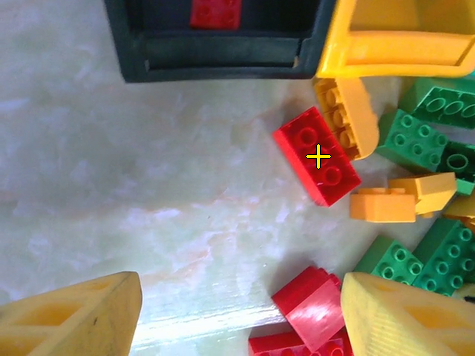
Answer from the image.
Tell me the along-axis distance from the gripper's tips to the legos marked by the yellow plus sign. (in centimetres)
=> About 11.8 cm along the axis.
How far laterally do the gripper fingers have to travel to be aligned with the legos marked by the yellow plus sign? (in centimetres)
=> Just about 5.3 cm to the right.
